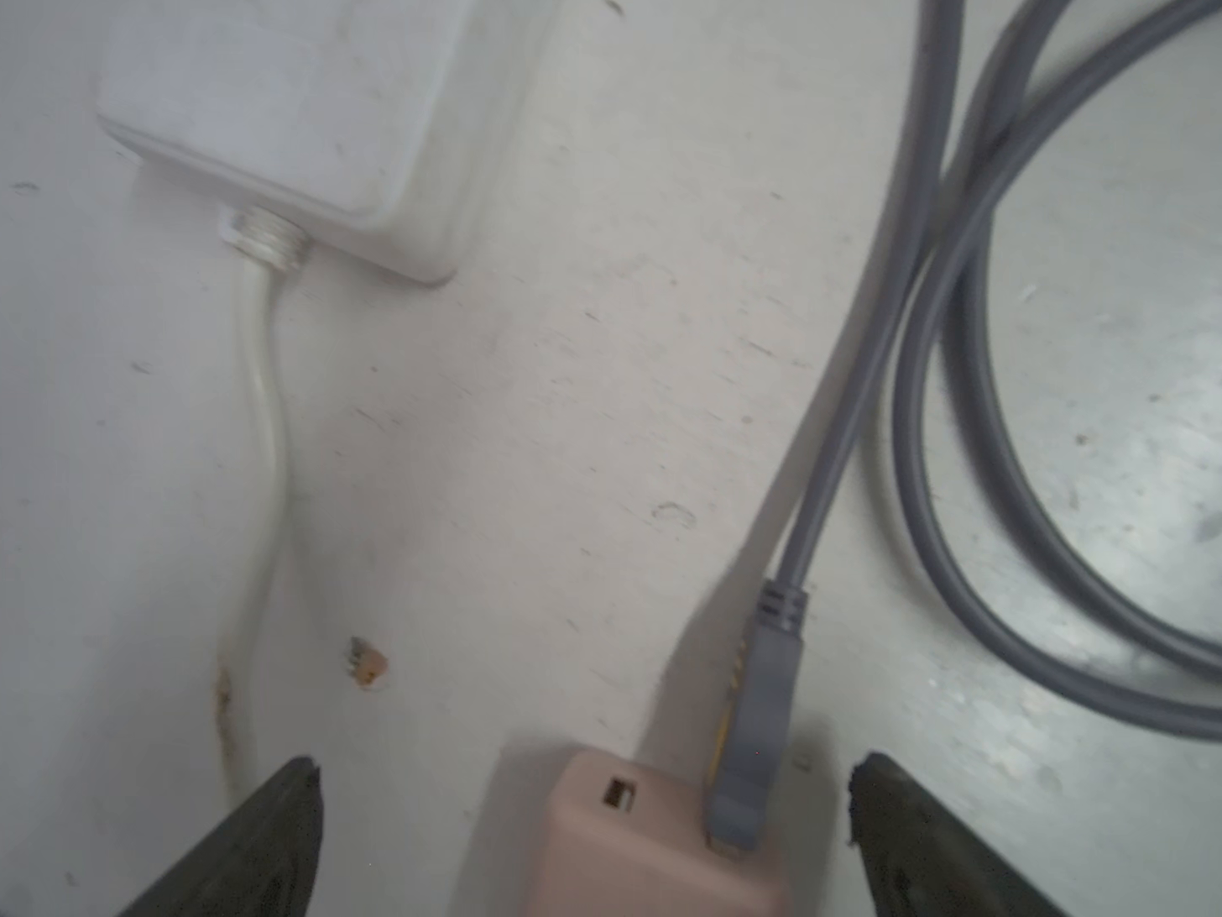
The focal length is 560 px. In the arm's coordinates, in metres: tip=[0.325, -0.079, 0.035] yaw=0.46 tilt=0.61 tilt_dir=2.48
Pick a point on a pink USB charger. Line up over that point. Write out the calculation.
Pink USB charger: at (632, 852)
Going straight down, the gripper lands at: (595, 721)
Offset right in the picture ≈ 0.011 m
Offset up in the picture ≈ -0.011 m
Picture right, in the arm's axes = (cos(yaw), sin(yaw)) = (cos(0.46), sin(0.46)) = (0.896, 0.444)
Picture up, in the arm's axes = (-sin(yaw), cos(yaw)) = (-0.444, 0.896)
Move = offset right * picture right + offset up * picture up = 0.011 * (0.896, 0.444) + (-0.011) * (-0.444, 0.896) = (0.015, -0.005) m
New position = tip + move = (0.325, -0.079) + (0.015, -0.005) = (0.340, -0.084) m
Distance to move = sqrt(0.015^2 + (-0.005)^2) = 0.016 m
Lined up already (within 0.02 m)? 0.016 < 0.02, so yes
